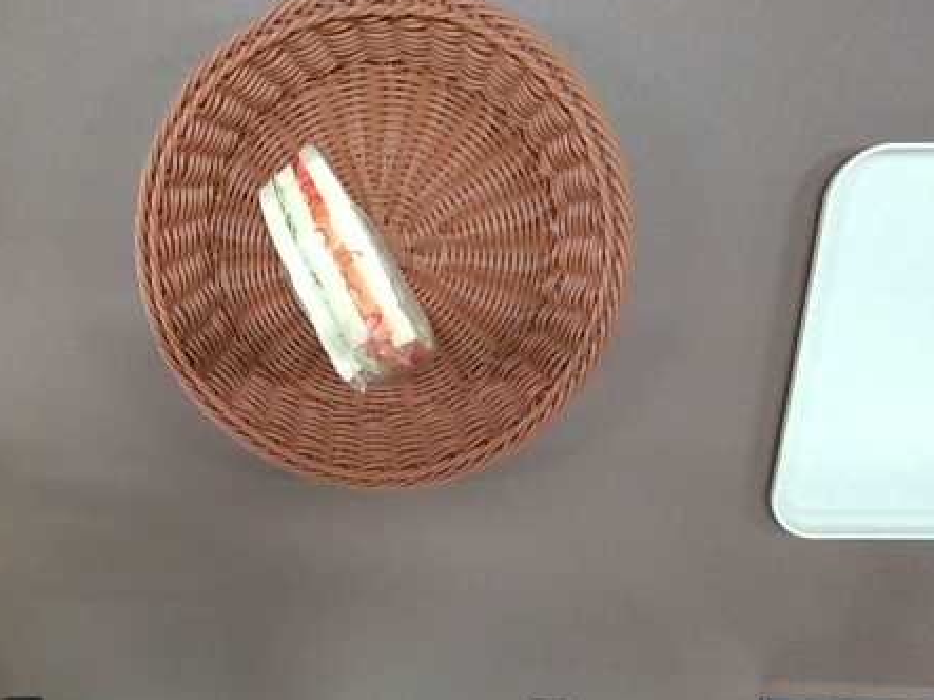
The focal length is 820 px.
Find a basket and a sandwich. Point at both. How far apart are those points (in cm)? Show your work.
Basket: pixel (521, 125), depth ~ 48.9 cm
Sandwich: pixel (342, 273), depth ~ 44.1 cm
Difference in the image plane ~ 14.6 cm
Depth difference = 48.9 - 44.1 = 4.8 cm
Total distance = sqrt(difference in the image plane**2 + depth difference**2) = sqrt(14.6**2 + 4.8**2) = 15.4 cm
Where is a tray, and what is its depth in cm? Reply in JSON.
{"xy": [918, 332], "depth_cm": 53.6}
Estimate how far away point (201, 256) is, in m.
0.520
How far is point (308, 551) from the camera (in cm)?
61.3
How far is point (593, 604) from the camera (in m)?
0.619
